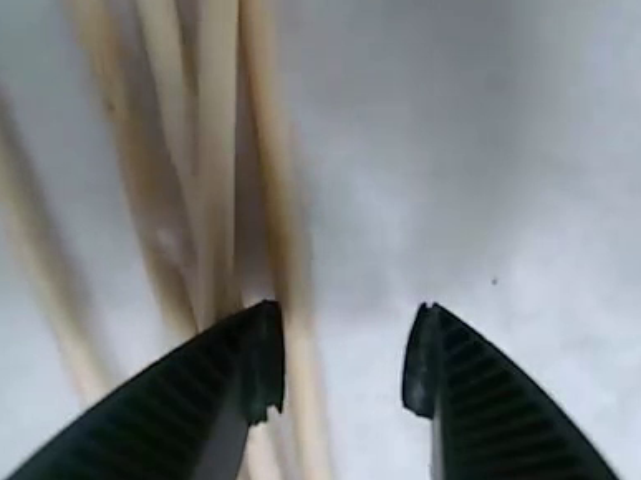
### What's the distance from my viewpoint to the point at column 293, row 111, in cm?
around 12.6 cm

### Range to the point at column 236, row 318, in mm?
around 128 mm

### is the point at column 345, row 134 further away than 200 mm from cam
no

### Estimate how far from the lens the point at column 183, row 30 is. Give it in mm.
around 122 mm

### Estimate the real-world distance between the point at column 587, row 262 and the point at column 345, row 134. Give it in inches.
around 2.1 in

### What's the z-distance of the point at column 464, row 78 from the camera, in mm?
around 126 mm

